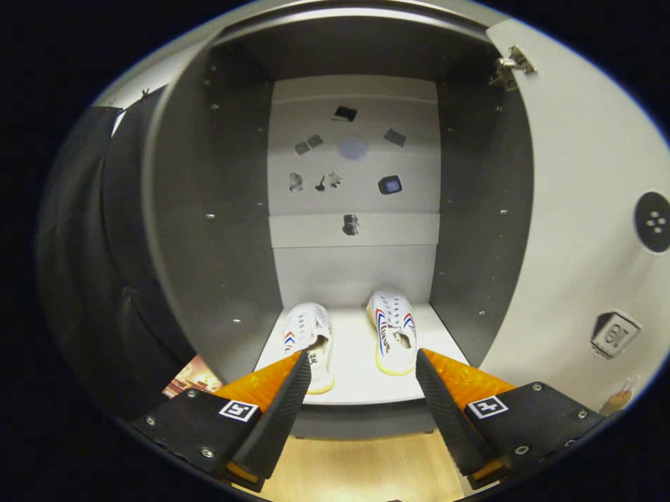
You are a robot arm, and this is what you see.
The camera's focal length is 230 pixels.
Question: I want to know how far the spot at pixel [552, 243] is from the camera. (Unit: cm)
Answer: 14.1cm.

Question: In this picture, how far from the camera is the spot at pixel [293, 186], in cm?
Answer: 42.3cm.

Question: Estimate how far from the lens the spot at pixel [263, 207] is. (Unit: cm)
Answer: 40.7cm.

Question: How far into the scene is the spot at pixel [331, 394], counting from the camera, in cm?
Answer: 24.4cm.

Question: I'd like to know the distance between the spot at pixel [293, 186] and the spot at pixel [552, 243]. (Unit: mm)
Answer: 421mm.

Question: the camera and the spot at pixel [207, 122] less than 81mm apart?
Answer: No.

